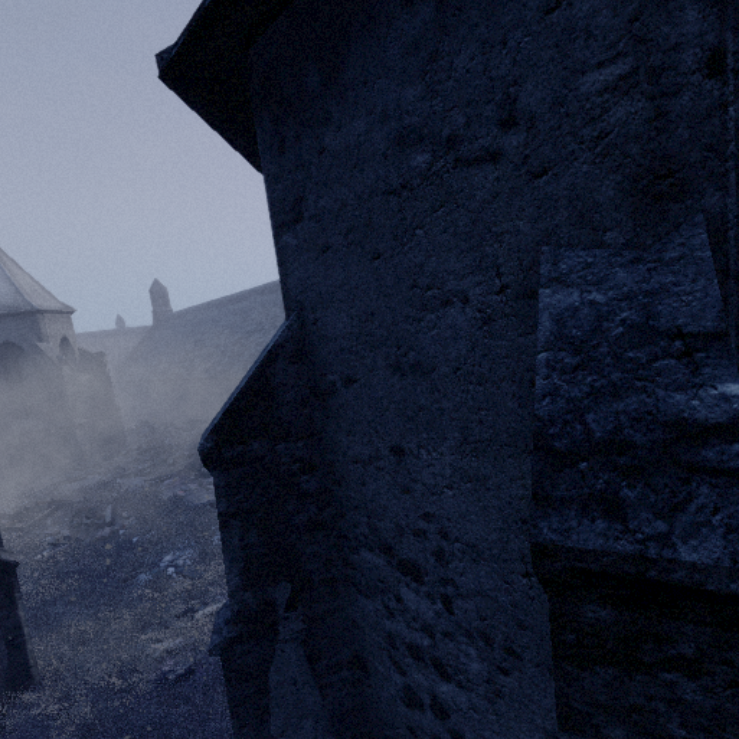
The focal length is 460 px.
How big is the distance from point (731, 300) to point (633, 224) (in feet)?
1.92

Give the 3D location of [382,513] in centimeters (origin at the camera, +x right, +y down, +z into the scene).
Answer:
(10, 122, 381)

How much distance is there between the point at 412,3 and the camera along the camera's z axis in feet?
9.41

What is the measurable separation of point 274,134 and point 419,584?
3.93 metres

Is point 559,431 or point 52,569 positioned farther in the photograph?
point 52,569

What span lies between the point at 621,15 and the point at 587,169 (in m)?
0.60

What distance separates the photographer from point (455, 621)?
11.2ft

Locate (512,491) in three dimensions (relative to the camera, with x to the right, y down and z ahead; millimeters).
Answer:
(885, 775, 2896)

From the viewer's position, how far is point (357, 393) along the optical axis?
3.78 meters

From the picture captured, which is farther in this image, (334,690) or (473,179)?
(334,690)

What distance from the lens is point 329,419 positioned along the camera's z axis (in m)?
4.12

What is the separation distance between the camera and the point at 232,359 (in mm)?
29972

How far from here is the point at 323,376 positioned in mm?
4076

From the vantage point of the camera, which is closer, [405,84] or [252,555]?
[405,84]

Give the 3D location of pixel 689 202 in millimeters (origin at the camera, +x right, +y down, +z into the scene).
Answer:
(1433, -744, 2200)

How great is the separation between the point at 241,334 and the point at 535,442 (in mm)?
31868

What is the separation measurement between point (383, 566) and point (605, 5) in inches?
151

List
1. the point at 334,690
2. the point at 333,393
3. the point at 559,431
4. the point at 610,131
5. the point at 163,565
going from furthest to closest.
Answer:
the point at 163,565 > the point at 334,690 > the point at 333,393 > the point at 610,131 > the point at 559,431

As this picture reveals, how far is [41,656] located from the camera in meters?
6.94

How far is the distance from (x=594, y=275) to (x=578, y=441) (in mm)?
883

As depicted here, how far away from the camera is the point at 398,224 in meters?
3.21

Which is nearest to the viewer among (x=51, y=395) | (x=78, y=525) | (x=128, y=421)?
(x=78, y=525)

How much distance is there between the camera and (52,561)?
10.5m
